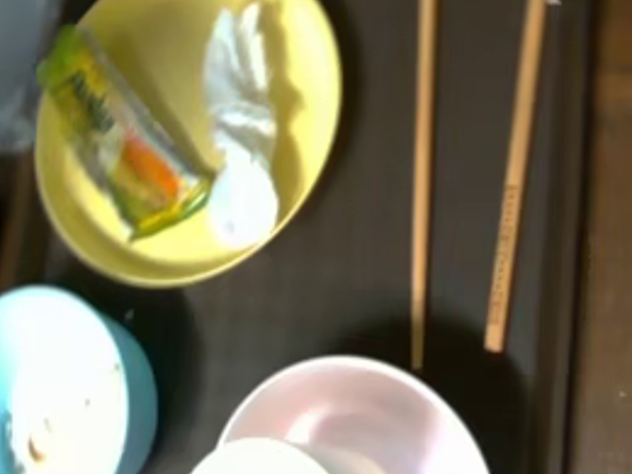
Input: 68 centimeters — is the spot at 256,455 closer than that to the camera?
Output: Yes.
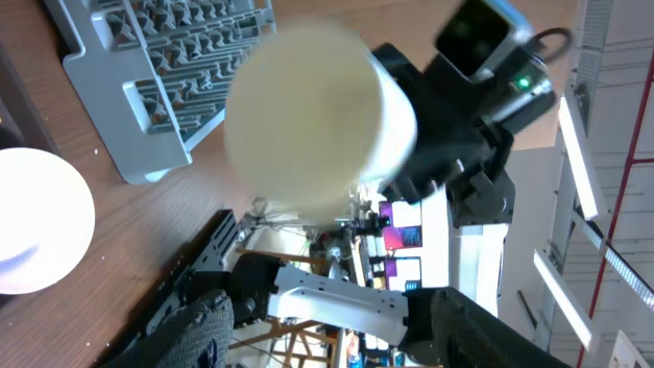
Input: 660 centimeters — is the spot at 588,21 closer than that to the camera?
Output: Yes.
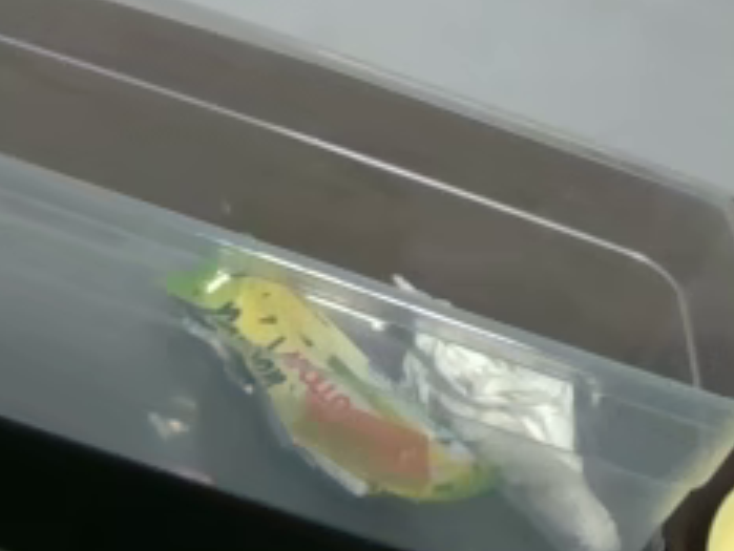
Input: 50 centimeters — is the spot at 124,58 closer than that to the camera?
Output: Yes.
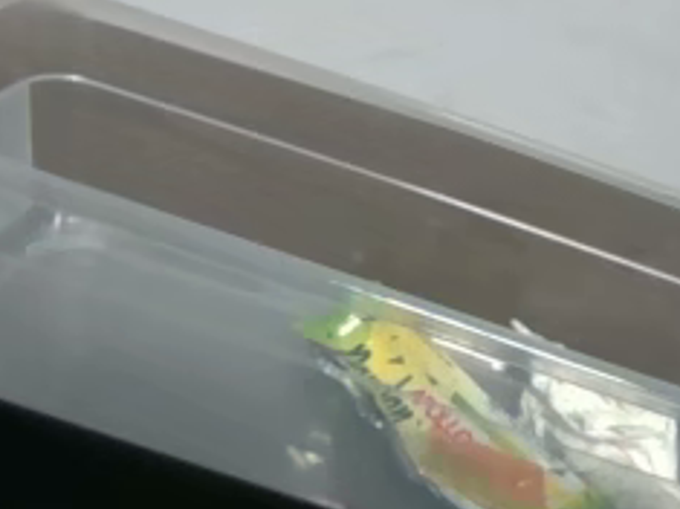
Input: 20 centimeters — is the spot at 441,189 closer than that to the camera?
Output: No.
